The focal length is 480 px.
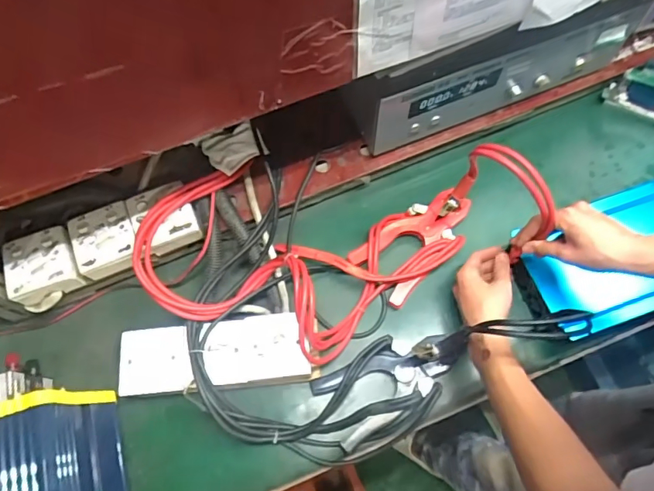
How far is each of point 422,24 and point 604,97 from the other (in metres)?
0.547

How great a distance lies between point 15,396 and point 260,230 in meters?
0.365

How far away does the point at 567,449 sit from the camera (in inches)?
18.34

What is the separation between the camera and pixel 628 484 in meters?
0.558

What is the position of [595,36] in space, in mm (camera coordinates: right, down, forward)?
(404, -314, 722)

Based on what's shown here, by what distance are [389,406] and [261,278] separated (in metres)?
0.254

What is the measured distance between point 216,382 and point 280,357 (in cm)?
9.2

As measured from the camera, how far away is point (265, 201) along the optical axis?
0.765 meters

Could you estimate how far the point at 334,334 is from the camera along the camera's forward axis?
692 mm

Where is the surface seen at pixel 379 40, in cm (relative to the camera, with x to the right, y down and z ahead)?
(5.5, -21.4, 50.2)

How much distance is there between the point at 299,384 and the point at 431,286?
0.836 ft

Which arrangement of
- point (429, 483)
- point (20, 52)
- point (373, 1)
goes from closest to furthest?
point (20, 52), point (373, 1), point (429, 483)

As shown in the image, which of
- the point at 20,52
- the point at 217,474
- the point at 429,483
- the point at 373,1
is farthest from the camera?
the point at 429,483

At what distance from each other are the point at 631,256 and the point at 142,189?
0.646 meters

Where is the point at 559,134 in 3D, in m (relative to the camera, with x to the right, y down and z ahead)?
(0.416, -0.198, 0.856)

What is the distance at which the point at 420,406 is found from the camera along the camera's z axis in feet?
2.160

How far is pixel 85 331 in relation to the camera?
2.403 ft

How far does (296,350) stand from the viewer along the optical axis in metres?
0.660

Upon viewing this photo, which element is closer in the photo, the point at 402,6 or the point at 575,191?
the point at 402,6

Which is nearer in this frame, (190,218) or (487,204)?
(190,218)

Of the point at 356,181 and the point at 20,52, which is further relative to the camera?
the point at 356,181

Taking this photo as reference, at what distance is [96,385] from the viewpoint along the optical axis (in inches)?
28.30

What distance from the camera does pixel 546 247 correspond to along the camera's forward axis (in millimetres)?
636
